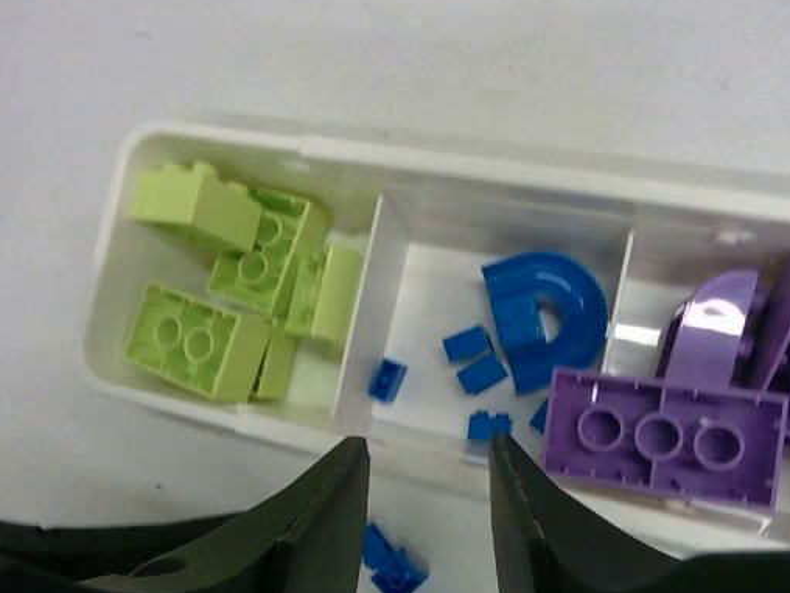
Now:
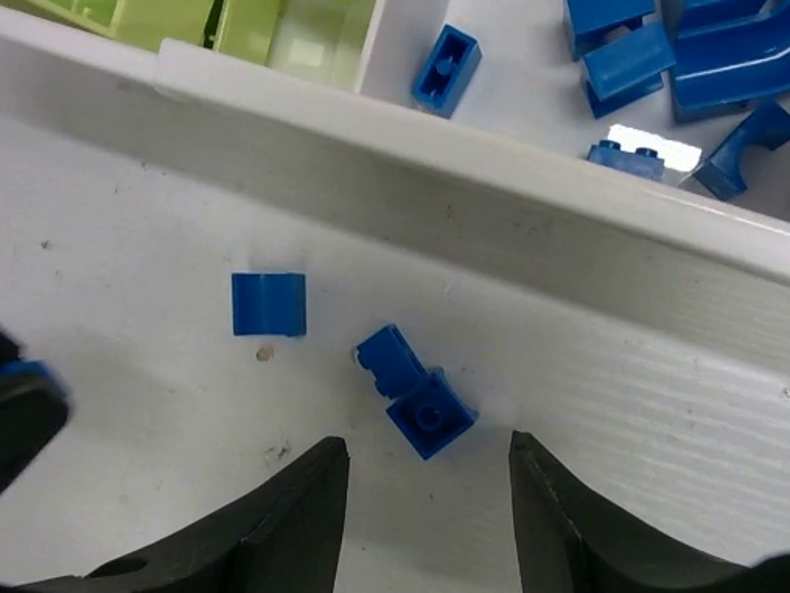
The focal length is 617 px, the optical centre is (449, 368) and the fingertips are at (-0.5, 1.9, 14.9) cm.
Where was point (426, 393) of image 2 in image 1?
[394, 565]
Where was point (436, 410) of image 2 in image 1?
[400, 576]
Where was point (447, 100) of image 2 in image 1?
[388, 397]
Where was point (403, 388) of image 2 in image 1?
[380, 563]
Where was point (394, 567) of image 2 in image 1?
out of view
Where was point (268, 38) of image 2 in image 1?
[288, 368]
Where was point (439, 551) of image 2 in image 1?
out of view
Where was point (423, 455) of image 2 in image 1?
out of view
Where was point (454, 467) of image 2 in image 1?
out of view
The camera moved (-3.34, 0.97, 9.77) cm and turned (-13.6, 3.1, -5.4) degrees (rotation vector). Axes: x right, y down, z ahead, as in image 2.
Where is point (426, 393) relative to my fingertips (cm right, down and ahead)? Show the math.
Same point in image 1: (394, 565)
Lens distortion: small
With the camera's turn undone = (394, 565) rotated by (13.6, -3.1, 5.4) degrees = (352, 406)
Disparity in x = 352 - 426 = -74 px
Pixels from centre = 352 - 449 = -97 px
Depth = (focal length * move right - pixels from centre * move ahead) / disparity = (617 * (-3.34) - (-97) * 9.77) / (-74) = (-2060.78 - (-947.69)) / (-74) = -1113.09 / (-74) = 15.0 cm
Right of the camera = (x - centre x) * depth / focal length = (426 - 449) * 15.0 / 617 = -0.6 cm
Down from the camera = (y - centre y) * depth / focal length = (393 - 368) * 15.0 / 617 = 0.6 cm
From the fingertips = (right, down, depth) - fingertips = (-0.6, 0.6, 15.0) - (-0.5, 1.9, 14.9) = (-0.1, -1.3, 0.1) cm
Is that point where the fingertips would close? maybe
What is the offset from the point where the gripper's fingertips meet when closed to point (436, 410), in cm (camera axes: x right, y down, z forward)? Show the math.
Same point in image 1: (400, 576)
Lens distortion: small
With the camera's turn undone = (400, 576) rotated by (13.6, -3.1, 5.4) degrees = (357, 417)
Disparity in x = 357 - 436 = -79 px
Pixels from centre = 357 - 449 = -92 px
Depth = (focal length * move right - pixels from centre * move ahead) / disparity = (617 * (-3.34) - (-92) * 9.77) / (-79) = (-2060.78 - (-898.84)) / (-79) = -1161.94 / (-79) = 14.7 cm
Right of the camera = (x - centre x) * depth / focal length = (436 - 449) * 14.7 / 617 = -0.3 cm
Down from the camera = (y - centre y) * depth / focal length = (410 - 368) * 14.7 / 617 = 1.0 cm
From the fingertips = (right, down, depth) - fingertips = (-0.3, 1.0, 14.7) - (-0.5, 1.9, 14.9) = (0.2, -0.9, -0.2) cm
Is that point where the fingertips would close? maybe
